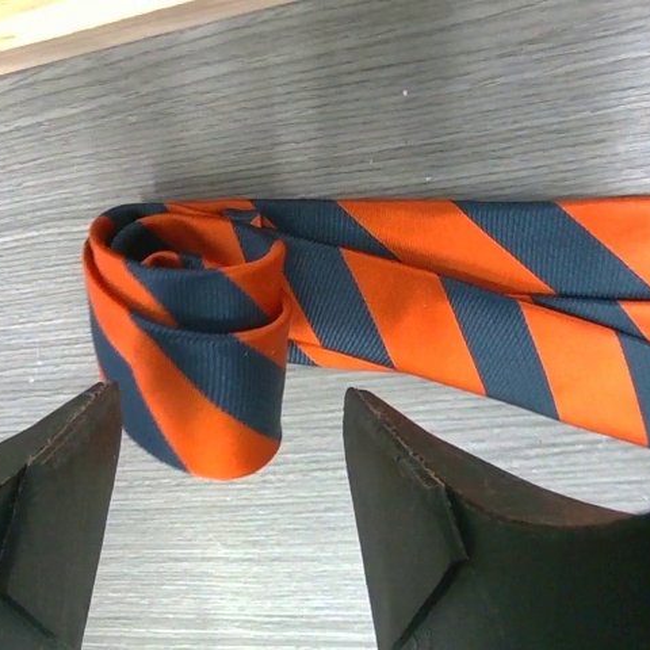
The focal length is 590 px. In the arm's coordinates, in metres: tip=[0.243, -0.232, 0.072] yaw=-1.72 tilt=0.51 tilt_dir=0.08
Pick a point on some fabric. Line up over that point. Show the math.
Fabric: pixel (612, 312)
Where the gripper would land: (230, 396)
Gap right in the picture ≈ 0.112 m
Gap up in the picture ≈ 0.011 m
Picture right, in the arm's axes = (cos(yaw), sin(yaw)) = (cos(-1.72), sin(-1.72)) = (-0.149, -0.989)
Picture up, in the arm's axes = (-sin(yaw), cos(yaw)) = (0.989, -0.149)
Move = gap right * picture right + gap up * picture up = 0.112 * (-0.149, -0.989) + 0.011 * (0.989, -0.149) = (-0.006, -0.112) m
Target = tip + move = (0.243, -0.232) + (-0.006, -0.112) = (0.237, -0.344) m
Distance to move = sqrt((-0.006)^2 + (-0.112)^2) = 0.112 m
Lined up before moving (within 0.02 m)? 0.112 >= 0.02, so no
